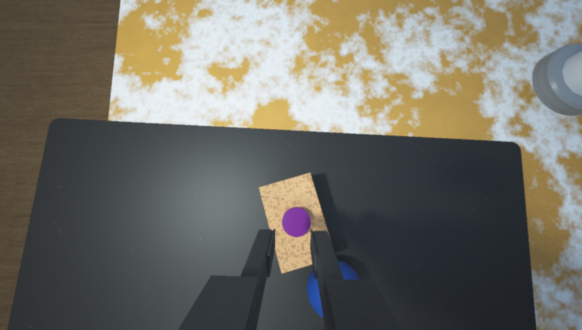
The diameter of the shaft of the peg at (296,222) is 28 millimetres.
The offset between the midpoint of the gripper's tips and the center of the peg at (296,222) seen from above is 4 millimetres.
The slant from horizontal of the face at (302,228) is 0 deg.
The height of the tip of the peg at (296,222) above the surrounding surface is 10 millimetres.
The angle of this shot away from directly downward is 8 deg.
